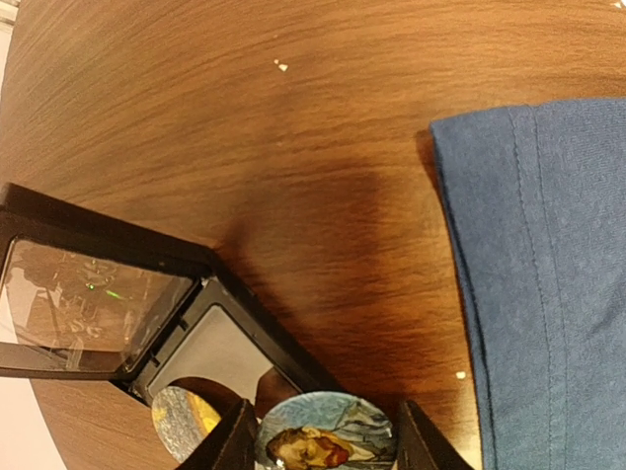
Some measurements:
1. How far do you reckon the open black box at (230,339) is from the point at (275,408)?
2.6 centimeters
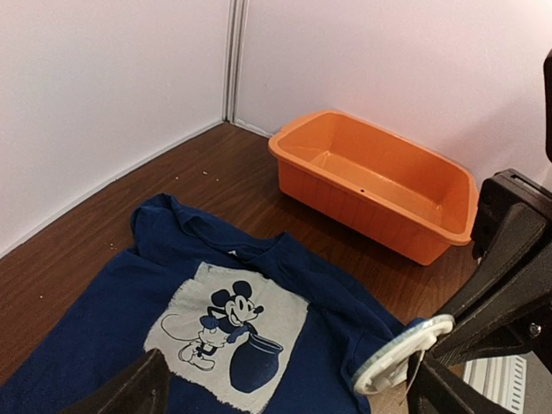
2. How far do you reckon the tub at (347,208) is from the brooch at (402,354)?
40.6 centimeters
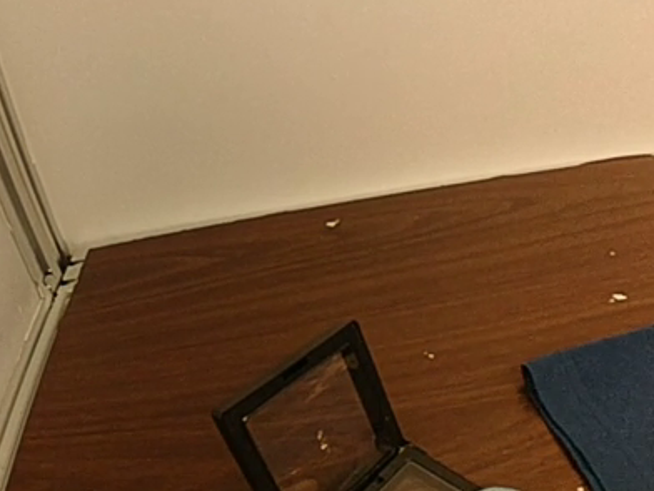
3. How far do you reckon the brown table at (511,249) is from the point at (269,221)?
18.7 centimeters
